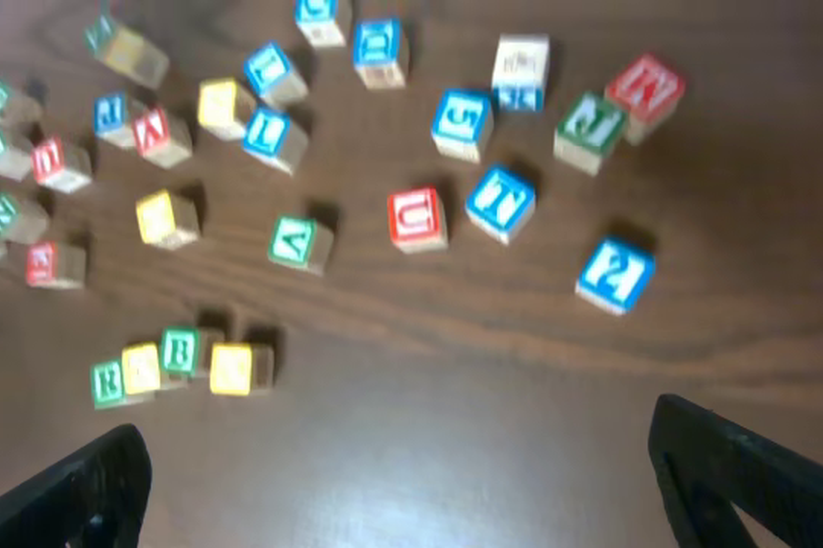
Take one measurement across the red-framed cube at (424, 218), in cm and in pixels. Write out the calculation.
True size ~ 3.3 cm
Edge pixels: (389, 224), (444, 216)
Size in the image = sqrt((444 - 389)**2 + (224 - 216)**2) = 56 px
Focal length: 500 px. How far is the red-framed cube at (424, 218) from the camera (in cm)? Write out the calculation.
Distance from the camera = focal length * true size / size in the image = 500 * 3.3 / 56 = 29.5 cm
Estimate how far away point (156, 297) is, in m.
0.39
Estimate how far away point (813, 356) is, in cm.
25.5
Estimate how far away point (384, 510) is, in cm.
30.8
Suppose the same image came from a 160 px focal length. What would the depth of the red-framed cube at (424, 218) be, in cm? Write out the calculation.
Distance from the camera = focal length * true size / size in the image = 160 * 3.3 / 56 = 9.4 cm
